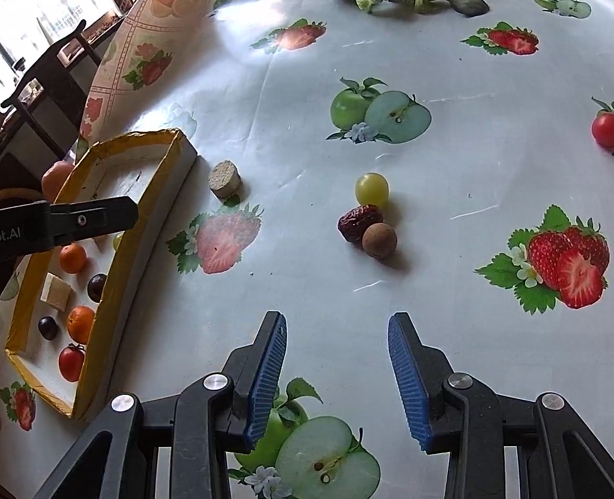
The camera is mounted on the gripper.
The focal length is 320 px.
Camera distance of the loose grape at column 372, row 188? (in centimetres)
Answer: 21.1 cm
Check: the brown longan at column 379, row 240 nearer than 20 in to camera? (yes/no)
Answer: yes
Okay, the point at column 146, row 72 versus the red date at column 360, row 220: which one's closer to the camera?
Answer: the red date at column 360, row 220
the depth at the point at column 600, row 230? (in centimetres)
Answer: 14.7 cm
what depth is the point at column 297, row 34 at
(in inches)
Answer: 13.1 in
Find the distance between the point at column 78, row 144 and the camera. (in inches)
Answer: 16.3 in
